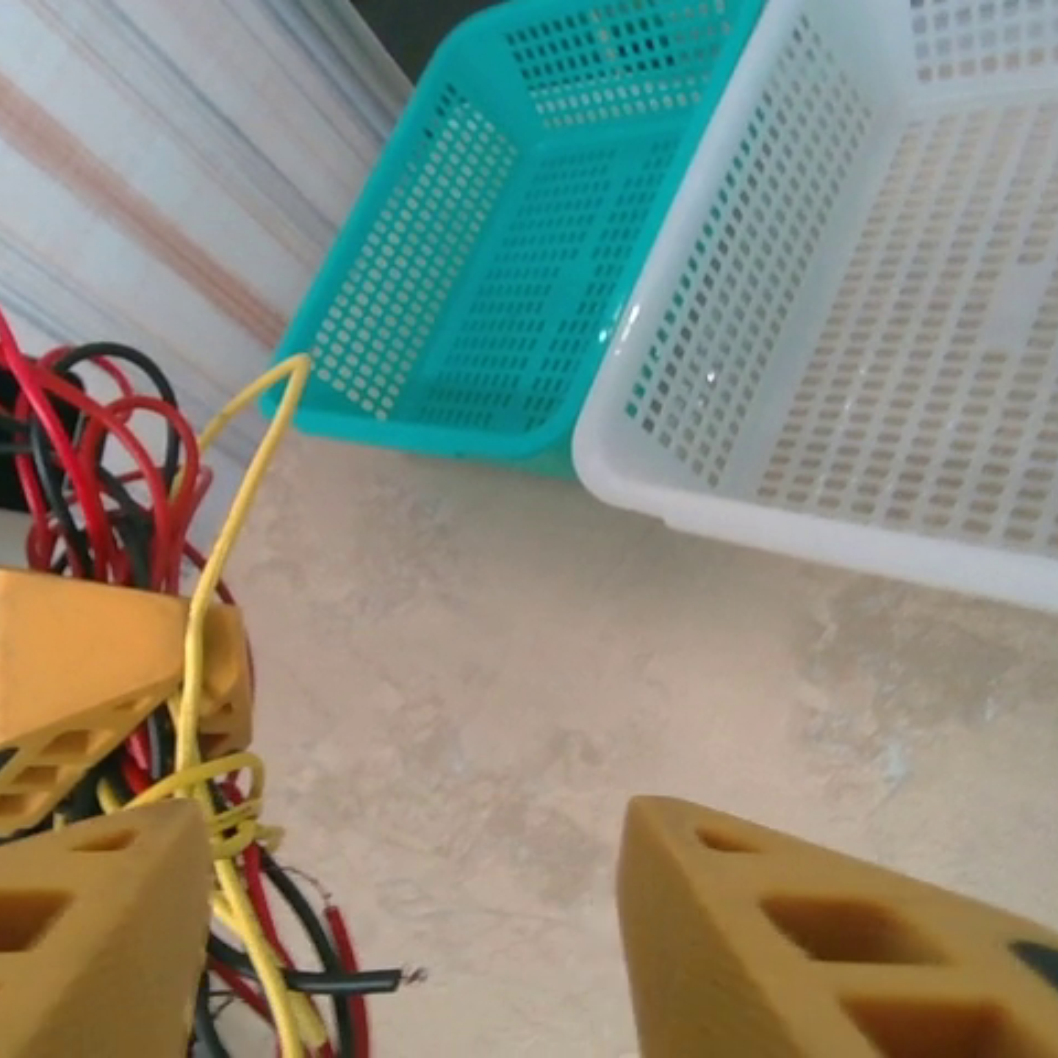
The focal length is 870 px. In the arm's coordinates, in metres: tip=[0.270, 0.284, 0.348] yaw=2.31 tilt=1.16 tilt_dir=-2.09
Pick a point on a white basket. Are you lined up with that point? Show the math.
White basket: at (860, 373)
Where the gripper would land, going straight down: (948, 1028)
Offset right in the image ≈ 0.050 m, after correcting for the viewing angle (in raw pixels, the point is left of the landing spot)
Offset up in the image ≈ 0.288 m
Image right, in the arm's axes = (cos(yaw), sin(yaw)) = (cos(2.31), sin(2.31)) = (-0.674, 0.739)
Image up, in the arm's axes = (-sin(yaw), cos(yaw)) = (-0.739, -0.674)
Move = offset right × image right + offset up × image up = 0.050 × (-0.674, 0.739) + 0.288 × (-0.739, -0.674) = (-0.247, -0.157) m
Target = tip + move = (0.270, 0.284) + (-0.247, -0.157) = (0.023, 0.127) m
Length of the move = √((-0.247)² + (-0.157)²) = 0.293 m
Lined up (within 0.02 m)? 0.293 ≥ 0.02, so no
